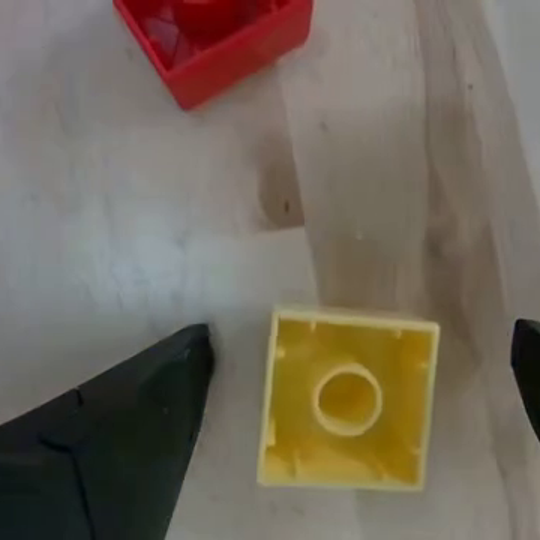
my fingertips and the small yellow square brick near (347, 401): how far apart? 0.6in
